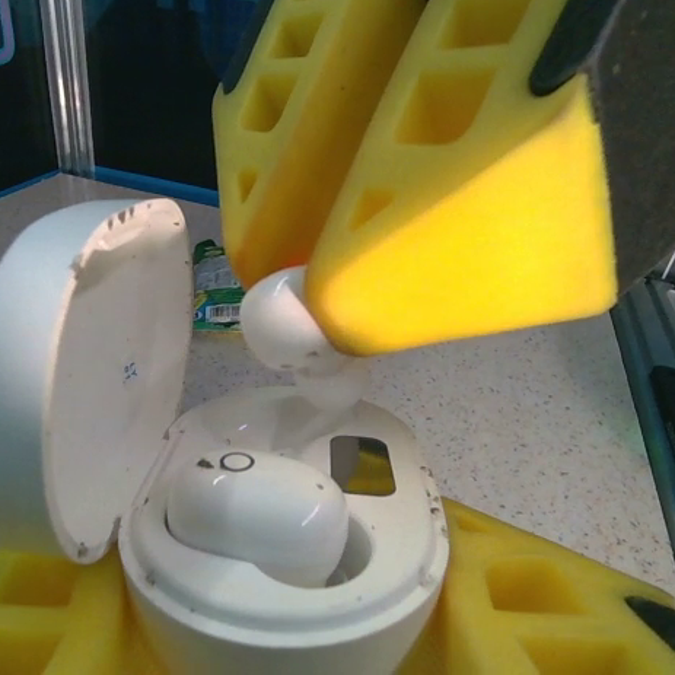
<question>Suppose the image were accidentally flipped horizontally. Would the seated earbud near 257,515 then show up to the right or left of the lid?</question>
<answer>left</answer>
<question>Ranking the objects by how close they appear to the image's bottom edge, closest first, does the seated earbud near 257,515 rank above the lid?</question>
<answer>yes</answer>
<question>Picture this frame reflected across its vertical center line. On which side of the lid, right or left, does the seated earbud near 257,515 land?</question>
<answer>left</answer>
